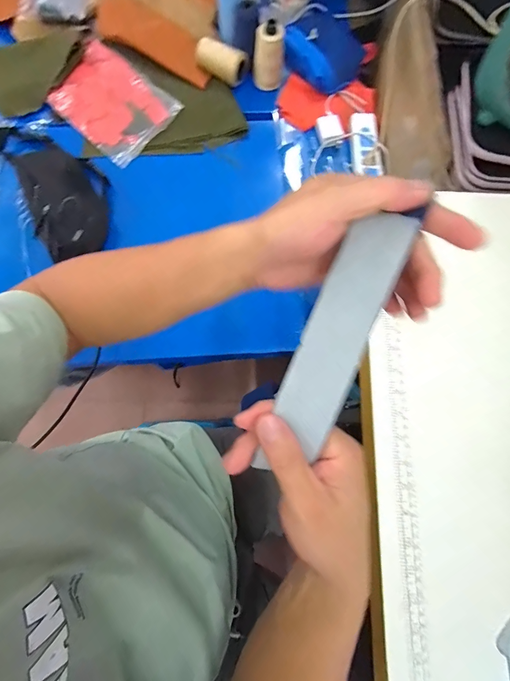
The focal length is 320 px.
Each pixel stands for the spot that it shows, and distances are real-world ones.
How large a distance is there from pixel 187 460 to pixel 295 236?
37.7 cm

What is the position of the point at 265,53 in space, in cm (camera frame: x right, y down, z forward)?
(2.3, -62.5, 70.0)

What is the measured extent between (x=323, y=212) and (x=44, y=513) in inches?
10.49

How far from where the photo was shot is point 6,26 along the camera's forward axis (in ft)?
2.45

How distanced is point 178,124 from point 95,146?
0.19 metres

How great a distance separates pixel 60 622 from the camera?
193mm

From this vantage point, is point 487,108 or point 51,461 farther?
point 487,108

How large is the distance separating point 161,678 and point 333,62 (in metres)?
1.29

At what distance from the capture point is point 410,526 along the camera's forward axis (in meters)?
0.35

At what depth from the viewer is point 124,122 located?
716 mm

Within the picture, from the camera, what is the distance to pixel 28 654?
17.1cm

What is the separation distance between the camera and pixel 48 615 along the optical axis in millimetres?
186

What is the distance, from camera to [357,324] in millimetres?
204

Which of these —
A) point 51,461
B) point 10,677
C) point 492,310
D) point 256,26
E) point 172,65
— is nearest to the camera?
point 10,677

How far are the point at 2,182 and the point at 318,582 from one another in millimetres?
907

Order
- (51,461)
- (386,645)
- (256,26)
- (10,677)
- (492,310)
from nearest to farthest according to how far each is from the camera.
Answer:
(10,677) → (51,461) → (386,645) → (492,310) → (256,26)

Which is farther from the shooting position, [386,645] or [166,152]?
[166,152]

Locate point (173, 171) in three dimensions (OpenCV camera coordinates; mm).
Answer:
(-187, -386, 734)

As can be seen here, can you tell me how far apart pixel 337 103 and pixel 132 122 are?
0.49 metres

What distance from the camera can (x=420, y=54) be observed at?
589mm

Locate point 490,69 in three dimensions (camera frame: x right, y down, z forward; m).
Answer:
(0.322, -0.369, 0.444)

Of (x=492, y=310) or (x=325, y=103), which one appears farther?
(x=325, y=103)

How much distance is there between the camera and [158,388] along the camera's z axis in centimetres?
103.7
